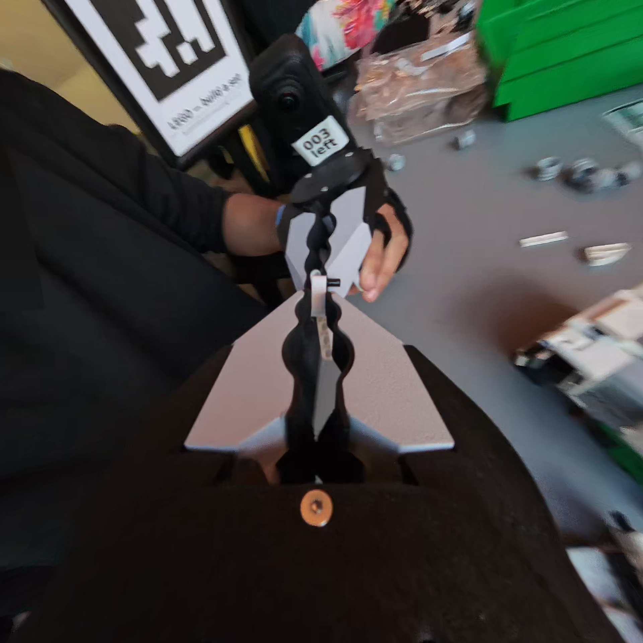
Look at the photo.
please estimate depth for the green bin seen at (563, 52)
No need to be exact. It's about 29 cm away.
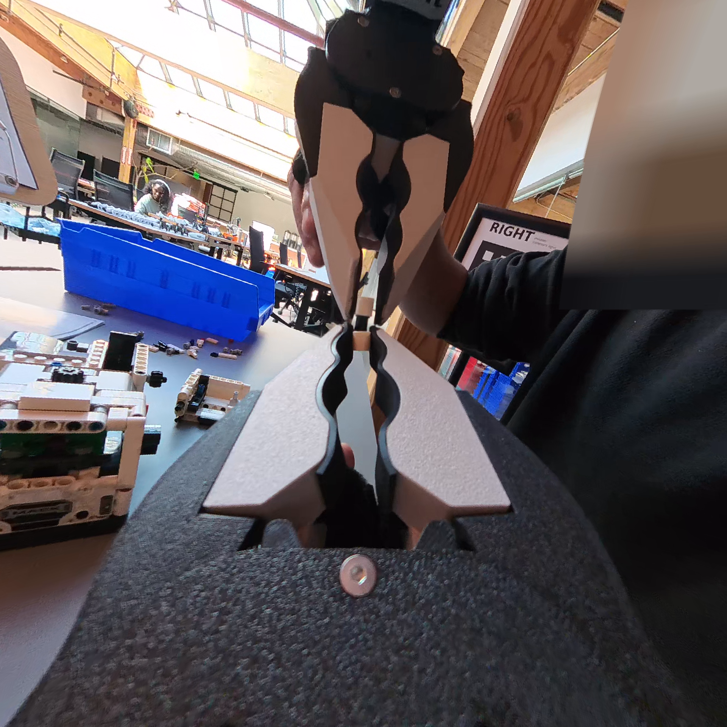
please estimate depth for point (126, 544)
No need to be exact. It's about 6 cm away.
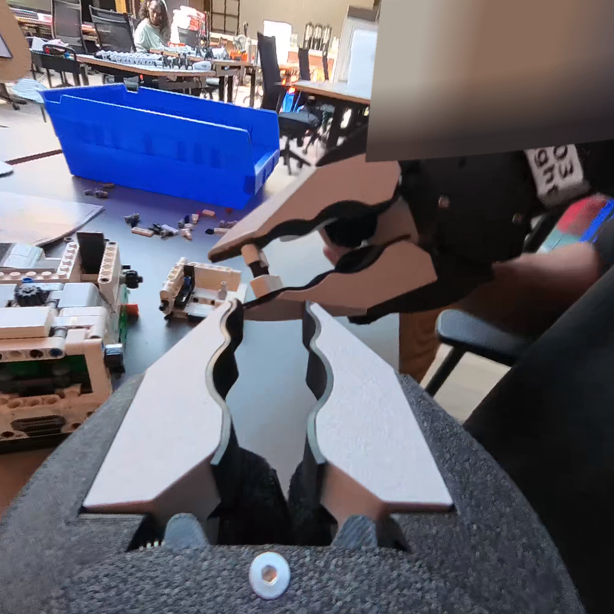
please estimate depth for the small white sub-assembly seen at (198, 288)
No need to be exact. It's about 31 cm away.
